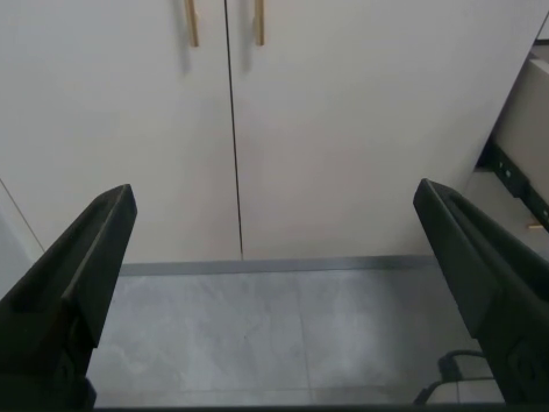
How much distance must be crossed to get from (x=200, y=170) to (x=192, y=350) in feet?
1.218

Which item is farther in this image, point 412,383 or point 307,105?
point 412,383

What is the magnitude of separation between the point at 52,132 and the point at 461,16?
58.3 centimetres

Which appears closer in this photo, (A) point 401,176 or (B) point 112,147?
(B) point 112,147

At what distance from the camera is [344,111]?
0.564m

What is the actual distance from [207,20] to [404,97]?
29.3cm

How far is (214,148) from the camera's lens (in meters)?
0.589

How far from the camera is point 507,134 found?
600 mm

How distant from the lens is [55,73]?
48.8 cm

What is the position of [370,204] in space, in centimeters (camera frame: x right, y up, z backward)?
(17.1, 0.3, -69.7)

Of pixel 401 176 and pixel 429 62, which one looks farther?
pixel 401 176

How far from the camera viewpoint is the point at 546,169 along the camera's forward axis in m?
0.523

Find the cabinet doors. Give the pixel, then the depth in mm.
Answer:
(344, 114), 568 mm

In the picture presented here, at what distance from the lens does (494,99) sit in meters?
0.569

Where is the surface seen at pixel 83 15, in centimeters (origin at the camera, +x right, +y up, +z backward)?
(-23.4, 23.2, -44.3)

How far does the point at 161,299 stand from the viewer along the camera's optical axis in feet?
2.656

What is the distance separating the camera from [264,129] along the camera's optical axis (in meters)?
0.574

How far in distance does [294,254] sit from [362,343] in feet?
0.739
